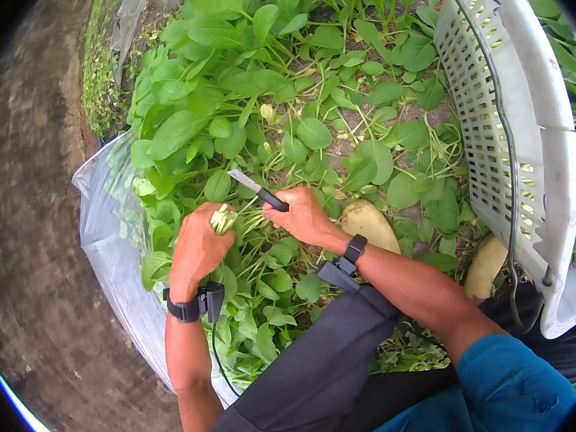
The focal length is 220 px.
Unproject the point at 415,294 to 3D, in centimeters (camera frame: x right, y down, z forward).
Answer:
(18.0, 11.2, 26.0)

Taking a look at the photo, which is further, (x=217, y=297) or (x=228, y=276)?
(x=228, y=276)

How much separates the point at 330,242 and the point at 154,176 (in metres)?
0.32

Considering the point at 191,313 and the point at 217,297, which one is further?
the point at 217,297

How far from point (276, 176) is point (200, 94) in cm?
25.4

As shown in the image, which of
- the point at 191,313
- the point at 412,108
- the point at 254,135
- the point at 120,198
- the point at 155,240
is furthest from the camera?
the point at 120,198

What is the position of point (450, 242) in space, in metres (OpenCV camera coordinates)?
(0.325, 0.054, 0.354)

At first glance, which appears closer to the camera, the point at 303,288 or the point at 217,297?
the point at 217,297

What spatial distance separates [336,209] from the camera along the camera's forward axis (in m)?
0.45

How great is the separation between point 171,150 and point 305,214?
0.25 m

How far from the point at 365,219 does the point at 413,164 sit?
0.14 m

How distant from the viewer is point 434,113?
0.971ft

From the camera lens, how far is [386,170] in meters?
0.35

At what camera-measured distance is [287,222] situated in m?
0.38

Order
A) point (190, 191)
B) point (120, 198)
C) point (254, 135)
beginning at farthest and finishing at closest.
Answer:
point (120, 198), point (190, 191), point (254, 135)

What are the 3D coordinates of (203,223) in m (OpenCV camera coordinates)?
(-0.125, 0.011, 0.309)

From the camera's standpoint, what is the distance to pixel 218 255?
0.32m

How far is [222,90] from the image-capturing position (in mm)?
329

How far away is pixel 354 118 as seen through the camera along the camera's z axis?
36.9 cm

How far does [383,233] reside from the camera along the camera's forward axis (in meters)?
0.39

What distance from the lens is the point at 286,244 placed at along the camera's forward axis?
1.521ft

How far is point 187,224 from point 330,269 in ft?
0.74

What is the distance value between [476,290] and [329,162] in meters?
0.41
